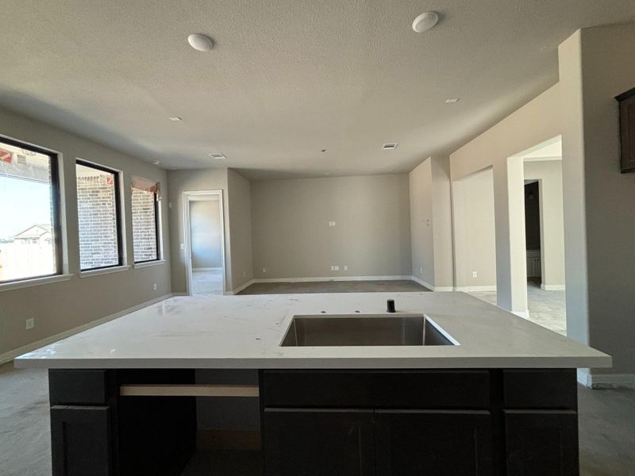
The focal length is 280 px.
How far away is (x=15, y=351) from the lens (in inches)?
117

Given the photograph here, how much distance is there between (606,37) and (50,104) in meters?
5.00

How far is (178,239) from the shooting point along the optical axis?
6.04 meters

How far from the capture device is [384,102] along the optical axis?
309 cm

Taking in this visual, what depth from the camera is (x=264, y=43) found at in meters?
2.09

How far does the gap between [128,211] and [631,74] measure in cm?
631

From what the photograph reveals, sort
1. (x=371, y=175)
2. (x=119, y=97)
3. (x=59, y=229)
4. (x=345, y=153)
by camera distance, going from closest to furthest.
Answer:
1. (x=119, y=97)
2. (x=59, y=229)
3. (x=345, y=153)
4. (x=371, y=175)

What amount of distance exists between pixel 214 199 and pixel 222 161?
4703 mm

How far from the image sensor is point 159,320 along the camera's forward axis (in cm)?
138

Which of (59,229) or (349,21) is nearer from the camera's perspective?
(349,21)

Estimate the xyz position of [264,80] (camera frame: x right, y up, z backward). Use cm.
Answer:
(-49, 146, -259)

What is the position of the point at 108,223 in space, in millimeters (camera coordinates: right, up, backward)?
(-3431, 241, -4586)

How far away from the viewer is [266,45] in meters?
2.12

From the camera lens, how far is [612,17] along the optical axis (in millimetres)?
1992

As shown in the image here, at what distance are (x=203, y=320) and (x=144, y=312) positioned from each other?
43 centimetres

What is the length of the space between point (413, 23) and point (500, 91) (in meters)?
1.65

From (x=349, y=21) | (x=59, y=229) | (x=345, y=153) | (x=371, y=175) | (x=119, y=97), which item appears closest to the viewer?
(x=349, y=21)

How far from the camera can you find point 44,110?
305cm

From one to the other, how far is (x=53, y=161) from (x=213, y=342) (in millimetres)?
4219

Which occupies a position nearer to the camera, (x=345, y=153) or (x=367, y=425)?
(x=367, y=425)

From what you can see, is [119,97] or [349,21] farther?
[119,97]

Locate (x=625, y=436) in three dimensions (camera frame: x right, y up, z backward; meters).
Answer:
(1.83, -1.18, -1.66)

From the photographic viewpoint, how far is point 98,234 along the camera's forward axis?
4.38 m
